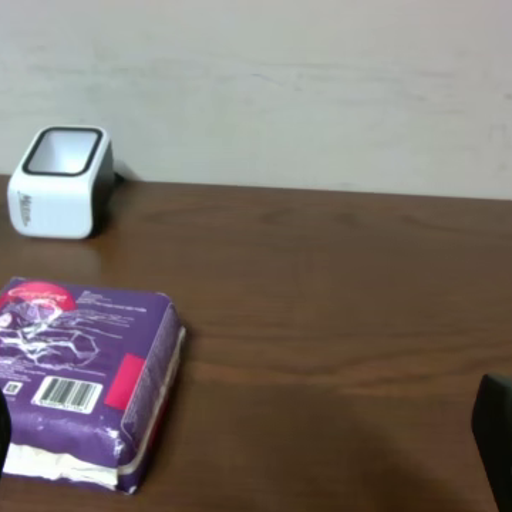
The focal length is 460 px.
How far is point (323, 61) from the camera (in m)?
0.51
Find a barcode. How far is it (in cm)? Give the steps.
Pixel: (64, 393)
Edges: (38, 389), (95, 399)
Size in pixels = sqrt((95 - 38)^2 + (399 - 389)^2) = 58 px
Physical size ≈ 3.0 cm
Depth = focal length * physical size / size in pixels = 460 * 3.0 / 58 = 23.8 cm
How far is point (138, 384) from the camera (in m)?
0.25
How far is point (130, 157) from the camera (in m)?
0.59
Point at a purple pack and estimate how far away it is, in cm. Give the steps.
Pixel: (74, 346)
Edges: (23, 476), (52, 283)
Size in pixels = sqrt((52 - 23)^2 + (476 - 283)^2) = 195 px
Physical size ≈ 12.1 cm
Depth = focal length * physical size / size in pixels = 460 * 12.1 / 195 = 28.5 cm
